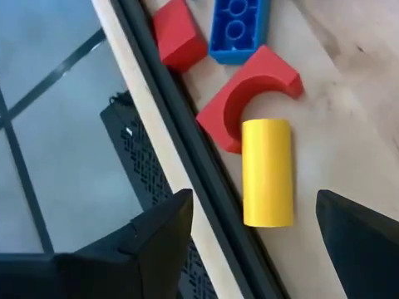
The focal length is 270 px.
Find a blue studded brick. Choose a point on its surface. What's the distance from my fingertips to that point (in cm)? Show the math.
Where the fingertips would meet: at (254, 199), depth: about 11.0 cm
Blue studded brick: at (239, 30), depth: about 17.4 cm
Ahead = object depth - fingertip depth = 17.4 - 11.0 = 6.4 cm
Right of the fingertips: about -0.3 cm
Down from the fingertips: about -9.8 cm
Straight-line distance = sqrt(ahead^2 + right^2 + down^2) = sqrt(6.4^2 + (-0.3)^2 + (-9.8)^2) = 11.7 cm
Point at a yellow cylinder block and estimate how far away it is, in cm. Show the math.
Pixel: (266, 173)
Edges: (268, 118), (268, 226)
Apparent span = 226 - 118 = 108 px
True span: about 5.9 cm
Depth = focal length * true span / apparent span = 270 * 5.9 / 108 = 14.8 cm
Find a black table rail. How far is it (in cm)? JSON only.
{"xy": [185, 158], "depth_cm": 17.8}
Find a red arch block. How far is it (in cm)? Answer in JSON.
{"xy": [252, 90], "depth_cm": 17.1}
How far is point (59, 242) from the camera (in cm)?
137.2
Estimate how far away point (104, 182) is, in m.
1.30
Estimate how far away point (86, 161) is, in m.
1.35
